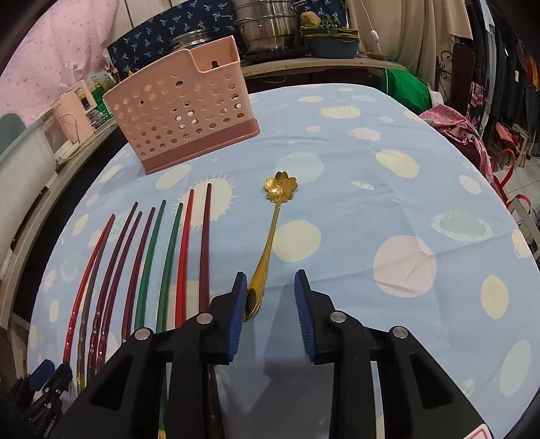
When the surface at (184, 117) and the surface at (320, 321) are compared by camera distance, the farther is the surface at (184, 117).
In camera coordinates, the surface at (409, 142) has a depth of 19.9 centimetres.
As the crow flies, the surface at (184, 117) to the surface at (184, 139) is 3.1 centimetres.
